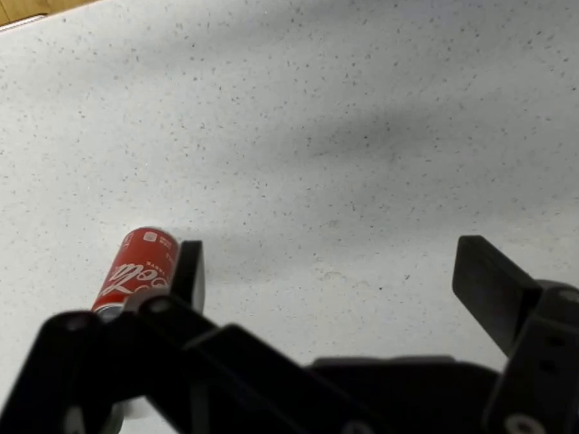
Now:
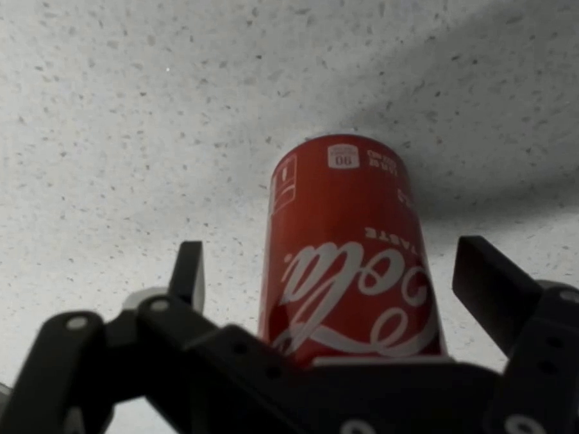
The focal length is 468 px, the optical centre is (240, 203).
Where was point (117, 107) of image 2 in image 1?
[61, 197]
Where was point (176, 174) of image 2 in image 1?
[79, 231]
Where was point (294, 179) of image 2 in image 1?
[129, 242]
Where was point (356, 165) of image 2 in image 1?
[153, 240]
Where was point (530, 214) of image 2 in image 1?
[230, 280]
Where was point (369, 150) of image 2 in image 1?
[161, 237]
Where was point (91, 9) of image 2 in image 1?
[64, 160]
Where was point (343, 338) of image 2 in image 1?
[125, 290]
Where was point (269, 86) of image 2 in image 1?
[127, 203]
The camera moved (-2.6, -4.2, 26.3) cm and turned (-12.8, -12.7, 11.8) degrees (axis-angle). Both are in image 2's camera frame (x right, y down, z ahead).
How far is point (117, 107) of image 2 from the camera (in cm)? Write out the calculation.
Match in image 1: (61, 197)
Lens distortion: small
Without the rotation = (61, 197) rotated by (12.8, 12.7, -11.8) degrees = (162, 120)
Shift in x = 162 - 117 = 45 px
Pixels from centre = 162 - 240 = -78 px
Depth = (focal length · move right - pixels from centre · move ahead) / shift = (468 · (-2.6) - (-78) · 26.3) / 45 = (-1216.8 - (-2051.4)) / 45 = 834.6 / 45 = 18.5 cm
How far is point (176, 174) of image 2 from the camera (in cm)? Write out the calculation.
Match in image 1: (79, 231)
Lens distortion: small
Without the rotation = (79, 231) rotated by (12.8, 12.7, -11.8) degrees = (186, 148)
Shift in y = 148 - 174 = -26 px
Pixels from centre = 148 - 203 = -55 px
Depth = (focal length · move down - pixels from centre · move ahead) / shift = (468 · (-4.2) - (-55) · 26.3) / (-26) = (-1965.6 - (-1446.5)) / (-26) = -519.1 / (-26) = 20.0 cm
